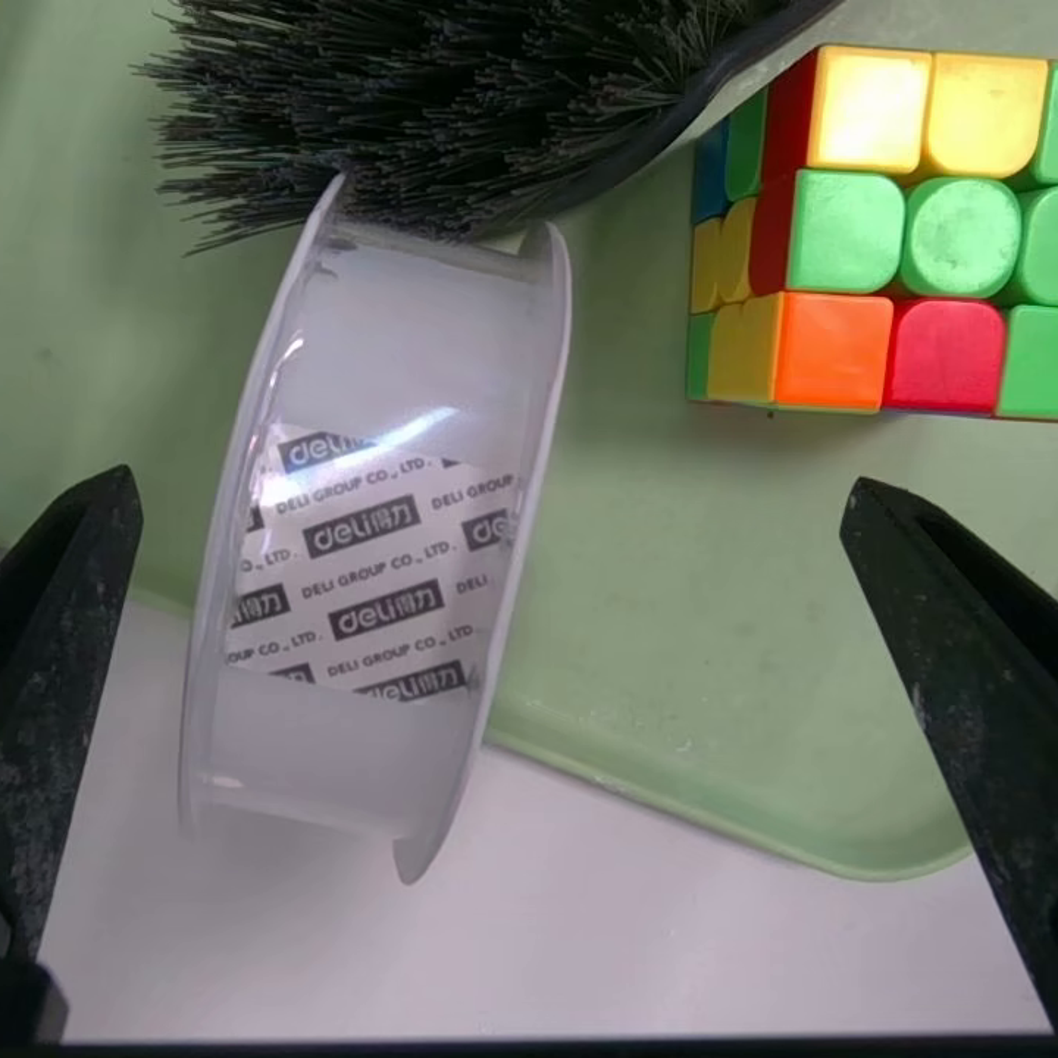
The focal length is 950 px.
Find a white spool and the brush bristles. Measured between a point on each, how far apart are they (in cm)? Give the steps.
White spool: at (368, 559), depth ≈ 11.3 cm
Brush bristles: at (428, 103), depth ≈ 13.5 cm
Gap in the image plane ≈ 6.5 cm
Depth gap = 13.5 − 11.3 = 2.2 cm
Straight-line distance = √(gap in the image plane² + depth gap²) = √(6.5² + 2.2²) = 6.9 cm
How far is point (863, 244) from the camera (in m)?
0.148
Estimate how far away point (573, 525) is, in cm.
21.1
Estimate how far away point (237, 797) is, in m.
0.131
